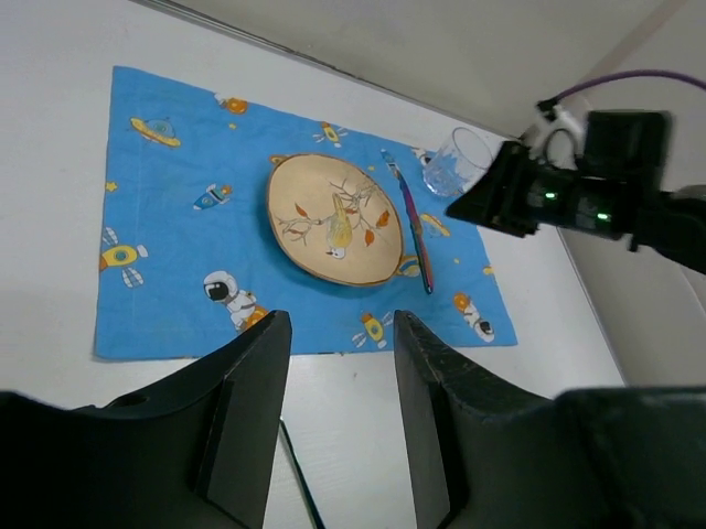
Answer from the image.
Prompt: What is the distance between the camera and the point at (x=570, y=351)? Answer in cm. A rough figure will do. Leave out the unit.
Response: 73

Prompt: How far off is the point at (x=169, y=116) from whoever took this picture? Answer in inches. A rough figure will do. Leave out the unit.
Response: 20

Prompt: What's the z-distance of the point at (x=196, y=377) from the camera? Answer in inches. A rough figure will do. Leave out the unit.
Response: 3

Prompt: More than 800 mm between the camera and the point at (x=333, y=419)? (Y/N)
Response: N

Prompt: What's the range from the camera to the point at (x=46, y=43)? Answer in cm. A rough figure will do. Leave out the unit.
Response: 47

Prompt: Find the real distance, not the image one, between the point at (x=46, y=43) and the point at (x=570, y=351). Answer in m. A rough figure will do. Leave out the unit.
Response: 0.85

